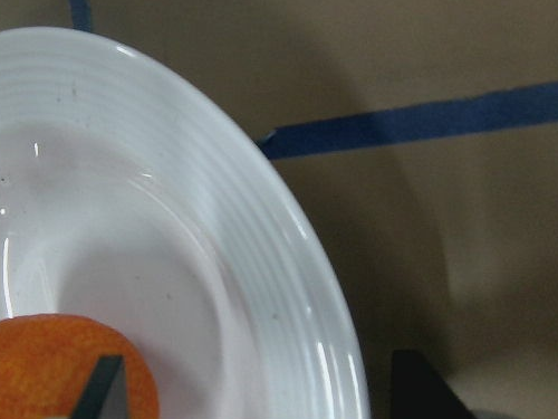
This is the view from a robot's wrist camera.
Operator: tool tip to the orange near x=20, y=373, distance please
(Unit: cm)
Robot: 7.1 cm.
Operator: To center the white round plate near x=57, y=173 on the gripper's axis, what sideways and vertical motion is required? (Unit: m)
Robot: Left by 0.070 m / up by 0.060 m.
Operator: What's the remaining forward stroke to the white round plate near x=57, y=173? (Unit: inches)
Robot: 1.3 in.
